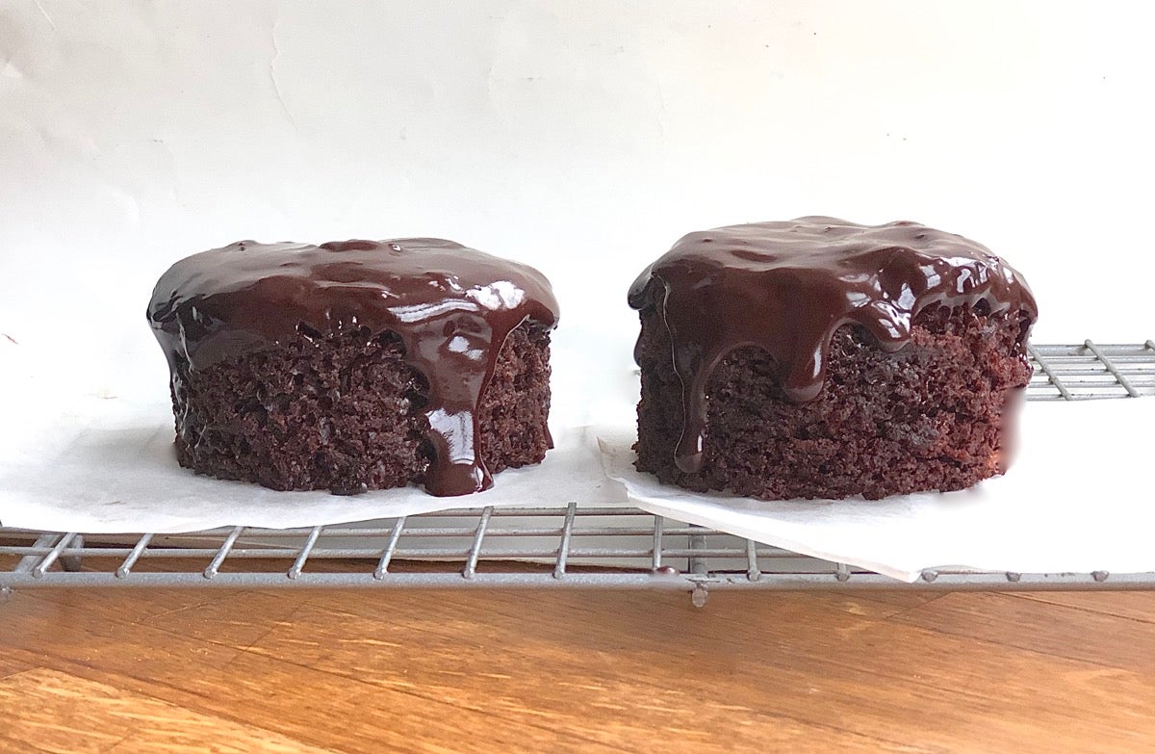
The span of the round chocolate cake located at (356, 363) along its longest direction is 90 millimeters.
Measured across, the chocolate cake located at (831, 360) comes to 89 millimeters.
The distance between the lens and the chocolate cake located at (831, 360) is 382 millimeters.
